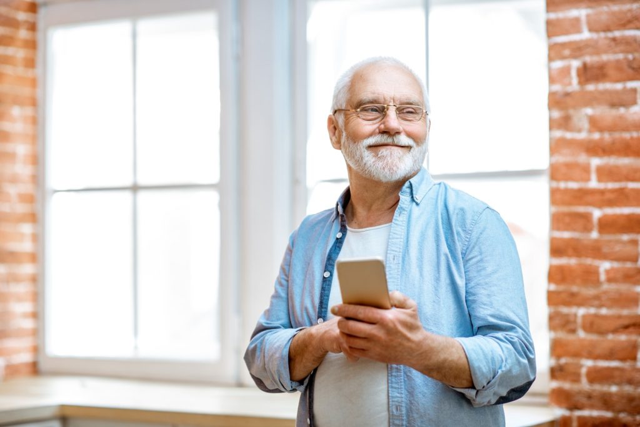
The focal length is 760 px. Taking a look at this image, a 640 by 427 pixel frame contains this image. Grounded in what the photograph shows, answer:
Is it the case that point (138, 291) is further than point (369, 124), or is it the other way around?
point (138, 291)

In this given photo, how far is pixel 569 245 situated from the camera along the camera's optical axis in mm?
2402

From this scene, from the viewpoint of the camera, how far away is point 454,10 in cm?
279

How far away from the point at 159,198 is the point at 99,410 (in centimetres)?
94

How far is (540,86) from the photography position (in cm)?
268

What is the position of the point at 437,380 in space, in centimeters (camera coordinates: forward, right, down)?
(155, 24, 34)

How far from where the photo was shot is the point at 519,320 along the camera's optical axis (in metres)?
1.56

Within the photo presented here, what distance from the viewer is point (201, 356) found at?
3102 mm

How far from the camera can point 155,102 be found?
3.21m

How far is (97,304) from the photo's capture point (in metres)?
3.28

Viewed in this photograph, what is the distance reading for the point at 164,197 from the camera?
3.18 metres

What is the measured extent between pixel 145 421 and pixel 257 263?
2.39ft

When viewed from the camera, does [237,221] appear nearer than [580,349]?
No

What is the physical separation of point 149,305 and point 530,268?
5.11 feet

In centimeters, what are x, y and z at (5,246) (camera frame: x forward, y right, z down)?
(321, -132, 14)

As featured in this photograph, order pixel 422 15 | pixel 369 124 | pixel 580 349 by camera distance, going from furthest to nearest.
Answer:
pixel 422 15 → pixel 580 349 → pixel 369 124

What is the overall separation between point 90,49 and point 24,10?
1.06 feet

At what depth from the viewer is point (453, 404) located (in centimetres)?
159

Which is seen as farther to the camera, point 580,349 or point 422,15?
point 422,15

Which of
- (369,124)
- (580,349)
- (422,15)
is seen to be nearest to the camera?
(369,124)

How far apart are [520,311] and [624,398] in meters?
0.98

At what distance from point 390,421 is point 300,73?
5.59ft

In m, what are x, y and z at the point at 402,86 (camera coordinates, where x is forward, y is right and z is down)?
(1.75, 0.19, -0.29)
